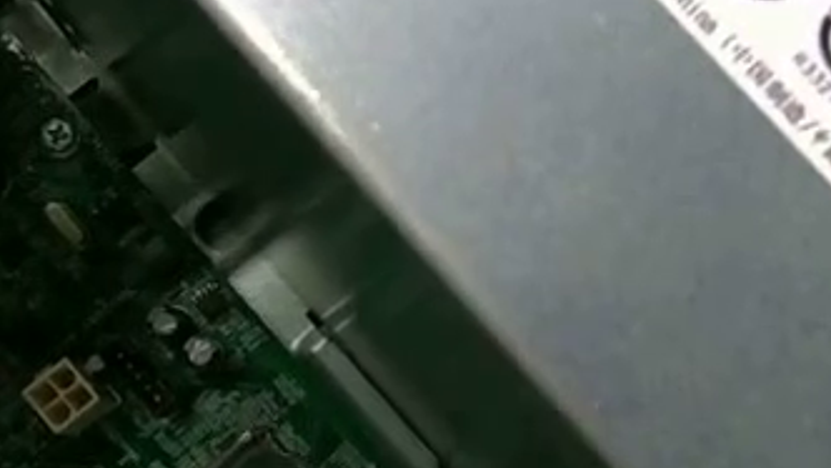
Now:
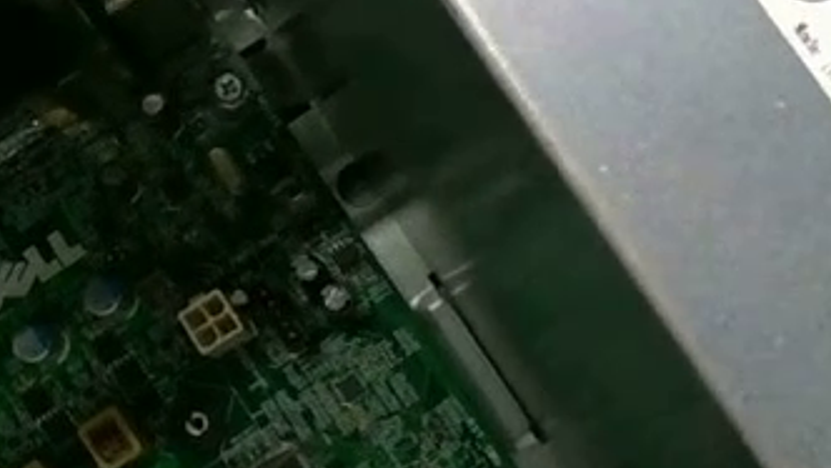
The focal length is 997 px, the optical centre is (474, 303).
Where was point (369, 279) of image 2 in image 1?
[240, 326]
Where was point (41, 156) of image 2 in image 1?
out of view
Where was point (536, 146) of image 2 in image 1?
[287, 110]
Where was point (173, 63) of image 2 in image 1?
out of view
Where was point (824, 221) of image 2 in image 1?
[676, 163]
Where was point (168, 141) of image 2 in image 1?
out of view
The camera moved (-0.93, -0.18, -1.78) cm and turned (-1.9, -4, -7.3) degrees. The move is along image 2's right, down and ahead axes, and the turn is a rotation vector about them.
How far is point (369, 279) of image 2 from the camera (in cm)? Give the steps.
In image 1: (240, 326)
Lens distortion: small
Without the rotation = (240, 326) rotated by (1.9, 4, 7.3) degrees = (313, 268)
Disparity in x = 313 - 369 = -56 px
Pixels from centre = 313 - 474 = -161 px
Depth = (focal length × move right - pixels from centre × move ahead) / disparity = (997 × (-0.93) - (-161) × (-1.78)) / (-56) = (-927.21 - 286.58) / (-56) = -1213.79 / (-56) = 21.7 cm
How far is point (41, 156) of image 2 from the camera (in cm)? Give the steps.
In image 1: out of view, so can't triangulate
Estimated depth ≈ 21.0 cm
